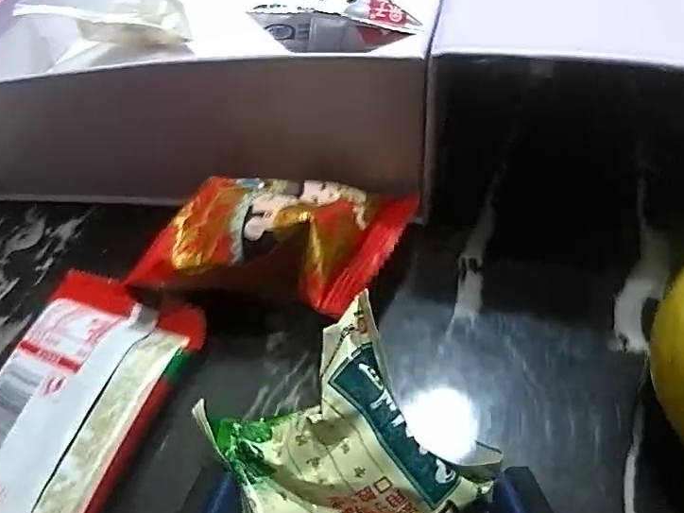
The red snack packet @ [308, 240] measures 3.1 centimeters across.
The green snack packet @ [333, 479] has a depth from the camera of 11.3 centimeters.
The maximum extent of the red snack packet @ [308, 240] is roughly 5.9 centimeters.
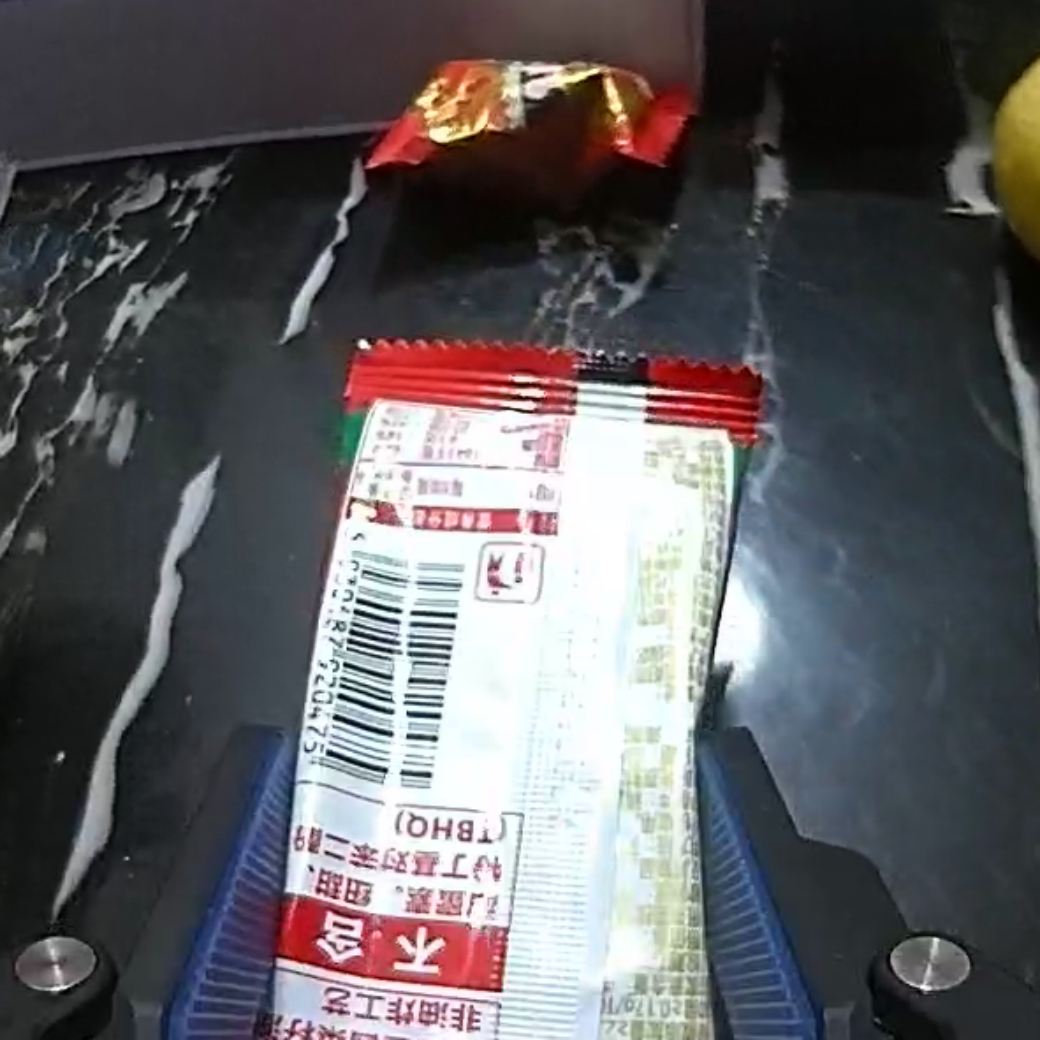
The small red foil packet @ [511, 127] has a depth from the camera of 22.0 centimeters.
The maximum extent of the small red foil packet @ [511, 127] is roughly 5.7 centimeters.
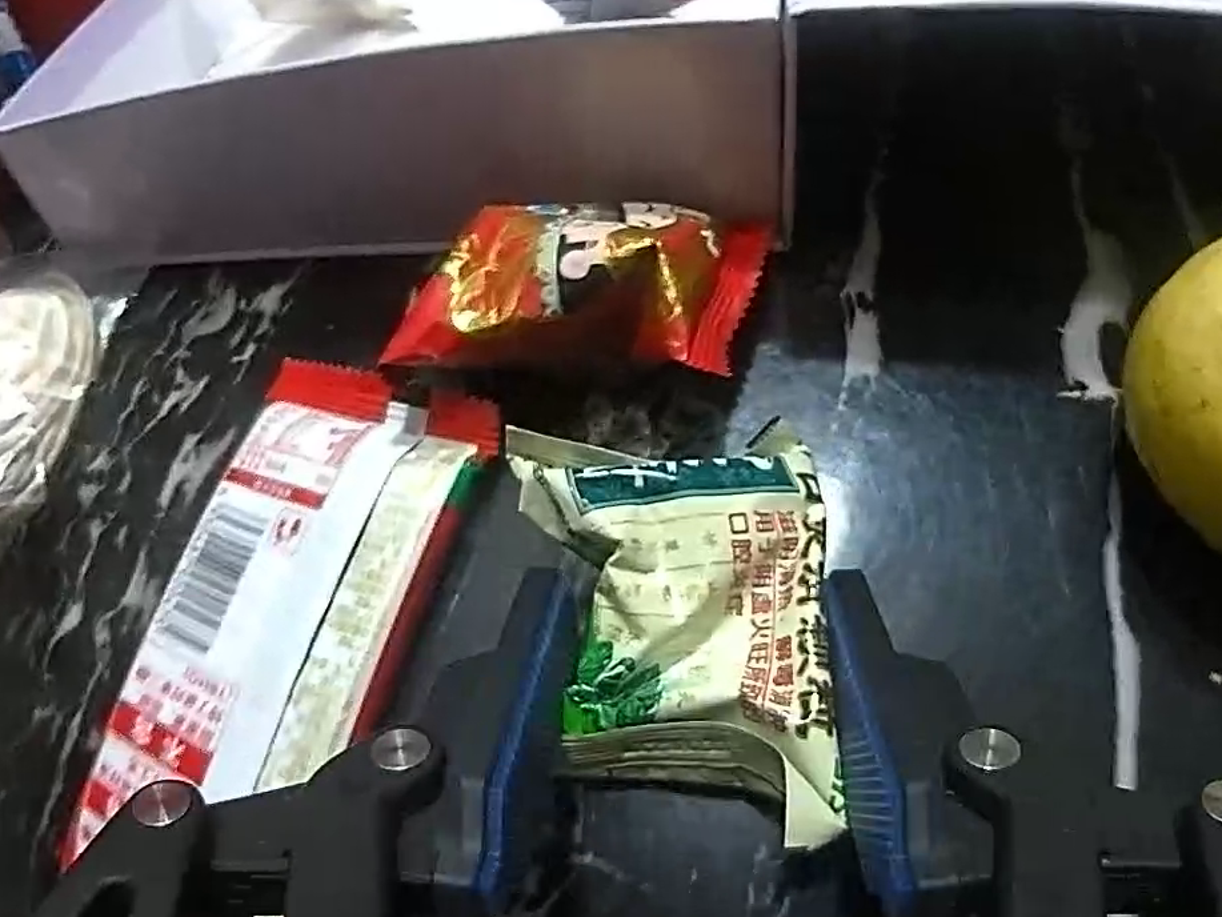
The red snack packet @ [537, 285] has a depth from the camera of 14.1 centimeters.
